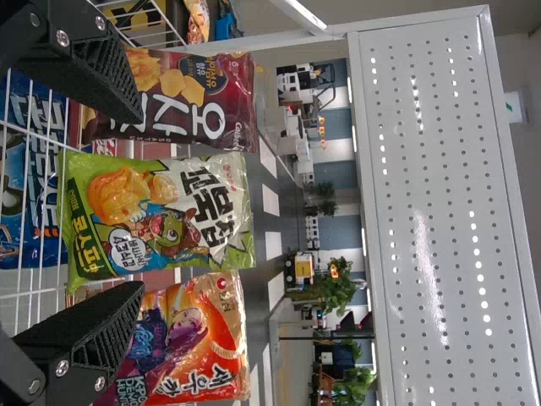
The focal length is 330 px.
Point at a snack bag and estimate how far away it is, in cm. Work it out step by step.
Position in the image: (138, 216)
Endpoints: (63, 222), (248, 201)
Size in pixels = √((248 − 63)² + (222 − 201)²) = 186 px
Real size ≈ 22.0 cm
Depth = focal length × real size / size in pixels = 330 × 22.0 / 186 = 39.0 cm
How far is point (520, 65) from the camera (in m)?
2.176
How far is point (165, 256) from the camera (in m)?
0.397
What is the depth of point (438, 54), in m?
0.454
